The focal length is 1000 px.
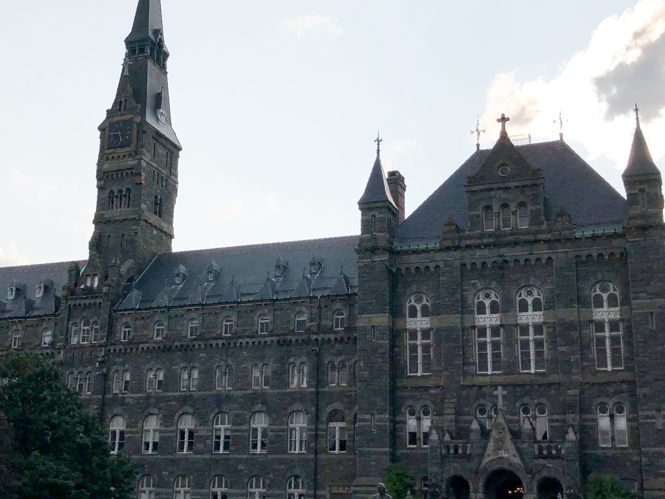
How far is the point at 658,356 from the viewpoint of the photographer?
5355 cm

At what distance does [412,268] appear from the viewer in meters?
60.3

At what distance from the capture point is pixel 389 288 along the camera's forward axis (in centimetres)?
6006

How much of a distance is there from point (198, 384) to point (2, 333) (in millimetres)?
17721

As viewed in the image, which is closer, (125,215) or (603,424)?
(603,424)

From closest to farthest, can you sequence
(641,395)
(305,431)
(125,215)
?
(641,395)
(305,431)
(125,215)

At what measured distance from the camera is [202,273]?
72.2 meters

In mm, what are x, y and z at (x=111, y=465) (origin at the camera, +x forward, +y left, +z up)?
(57024, 12803, -12553)

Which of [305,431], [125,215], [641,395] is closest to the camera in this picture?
[641,395]

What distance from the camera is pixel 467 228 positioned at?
60.2 meters

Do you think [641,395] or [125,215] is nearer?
[641,395]

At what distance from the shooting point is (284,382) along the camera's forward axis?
6439 cm

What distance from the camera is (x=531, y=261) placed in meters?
58.1

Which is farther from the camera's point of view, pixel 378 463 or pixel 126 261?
pixel 126 261

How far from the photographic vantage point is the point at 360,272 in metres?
61.0

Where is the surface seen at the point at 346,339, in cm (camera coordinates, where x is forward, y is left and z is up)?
(6339, -86, -569)

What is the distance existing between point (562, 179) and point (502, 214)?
4.78 metres

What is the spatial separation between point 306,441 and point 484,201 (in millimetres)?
18475

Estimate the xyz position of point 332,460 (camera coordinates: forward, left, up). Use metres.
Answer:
(61.64, 0.02, -13.03)

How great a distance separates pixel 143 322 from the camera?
6956 cm

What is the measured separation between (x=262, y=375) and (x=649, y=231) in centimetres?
2544

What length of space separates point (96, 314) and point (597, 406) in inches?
1390

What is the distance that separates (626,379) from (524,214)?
1116cm
